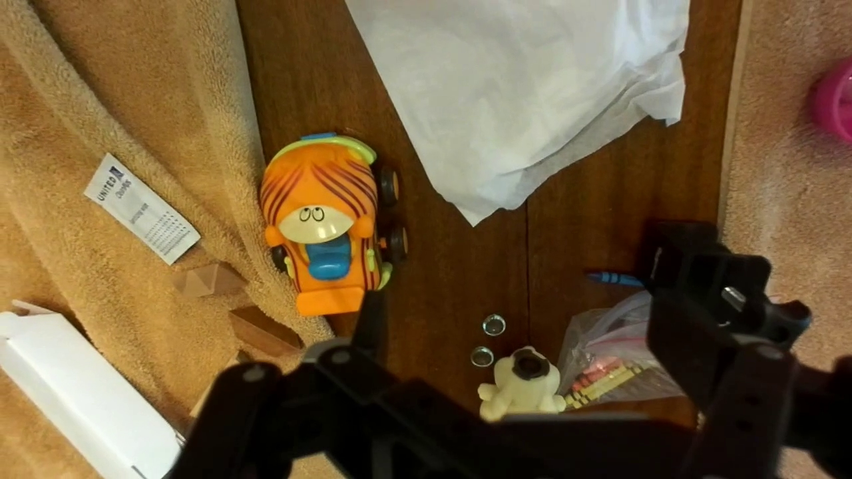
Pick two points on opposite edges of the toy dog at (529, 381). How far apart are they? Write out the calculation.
Real span ≈ 6.9 cm
Edges: (477, 388), (560, 377)
Span in the image = √((560 − 477)² + (388 − 377)²) = 84 px
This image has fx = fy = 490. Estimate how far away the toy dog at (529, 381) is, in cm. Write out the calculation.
Depth = focal length × real span ÷ span in the image = 490 × 6.9 ÷ 84 = 40.2 cm
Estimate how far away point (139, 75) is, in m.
0.336
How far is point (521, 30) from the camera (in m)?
0.314
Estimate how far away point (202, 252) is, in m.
0.366
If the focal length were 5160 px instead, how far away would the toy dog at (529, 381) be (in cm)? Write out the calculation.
Depth = focal length × real span ÷ span in the image = 5160 × 6.9 ÷ 84 = 423.9 cm
